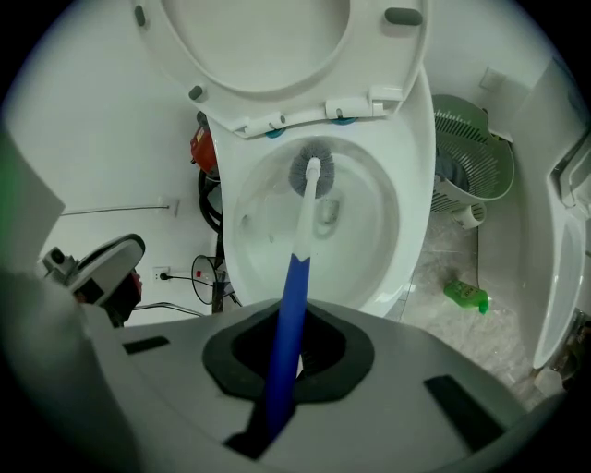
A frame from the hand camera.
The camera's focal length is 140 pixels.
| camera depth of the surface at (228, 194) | 304 mm |
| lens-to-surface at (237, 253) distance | 302 mm |
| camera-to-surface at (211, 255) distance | 784 mm |
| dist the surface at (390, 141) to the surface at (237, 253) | 360 mm |
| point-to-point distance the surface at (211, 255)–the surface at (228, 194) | 641 mm |
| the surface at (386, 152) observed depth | 174 mm |
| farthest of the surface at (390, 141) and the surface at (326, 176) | the surface at (326, 176) |
